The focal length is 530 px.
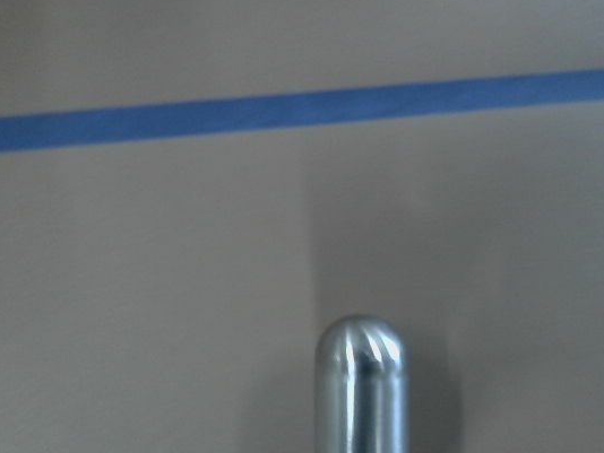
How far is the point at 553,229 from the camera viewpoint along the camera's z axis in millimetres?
167

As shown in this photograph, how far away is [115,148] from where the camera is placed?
157 mm

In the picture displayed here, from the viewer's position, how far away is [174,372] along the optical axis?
0.532 ft

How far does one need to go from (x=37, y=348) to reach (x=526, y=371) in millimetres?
154

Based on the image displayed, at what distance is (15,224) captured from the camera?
0.157m

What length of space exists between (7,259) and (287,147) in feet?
0.292

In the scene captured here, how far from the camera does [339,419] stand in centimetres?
15.7

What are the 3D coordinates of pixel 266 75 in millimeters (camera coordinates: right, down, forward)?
(-11, -45, 159)

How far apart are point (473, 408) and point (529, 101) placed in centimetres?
10.1

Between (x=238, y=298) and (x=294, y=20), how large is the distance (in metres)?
0.085

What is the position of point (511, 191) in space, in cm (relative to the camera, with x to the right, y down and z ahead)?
(6.7, -1.1, 16.6)

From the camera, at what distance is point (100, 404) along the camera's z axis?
6.36 inches

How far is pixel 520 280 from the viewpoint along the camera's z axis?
168 mm

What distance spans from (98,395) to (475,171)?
0.444 ft

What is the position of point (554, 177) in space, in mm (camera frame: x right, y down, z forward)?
(81, -16, 166)

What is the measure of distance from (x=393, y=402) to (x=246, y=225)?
7.1cm

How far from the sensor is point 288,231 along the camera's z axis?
16.2 centimetres

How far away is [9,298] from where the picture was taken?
0.158 metres
